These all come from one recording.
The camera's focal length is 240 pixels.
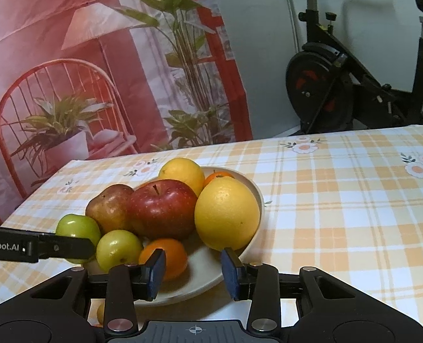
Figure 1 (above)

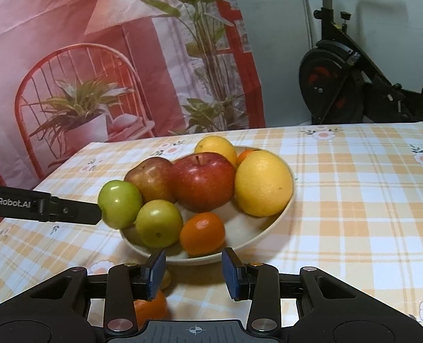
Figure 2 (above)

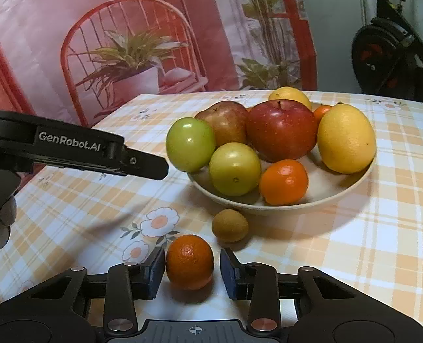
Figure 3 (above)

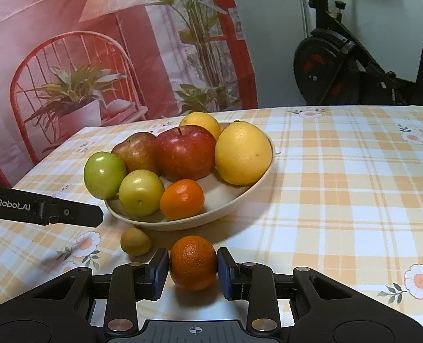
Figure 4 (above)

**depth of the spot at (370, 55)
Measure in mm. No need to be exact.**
839mm

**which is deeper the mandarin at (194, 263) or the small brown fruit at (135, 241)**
the small brown fruit

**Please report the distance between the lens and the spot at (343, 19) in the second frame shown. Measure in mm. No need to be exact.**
869mm

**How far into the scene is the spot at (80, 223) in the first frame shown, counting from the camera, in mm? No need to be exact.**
199mm

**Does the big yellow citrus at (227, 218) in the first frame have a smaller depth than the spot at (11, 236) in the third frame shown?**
yes

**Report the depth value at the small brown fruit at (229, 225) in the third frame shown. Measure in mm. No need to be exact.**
173mm

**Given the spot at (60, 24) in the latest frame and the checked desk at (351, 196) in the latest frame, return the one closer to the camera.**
the checked desk at (351, 196) in the latest frame

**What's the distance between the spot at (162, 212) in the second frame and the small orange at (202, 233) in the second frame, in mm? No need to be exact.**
45mm

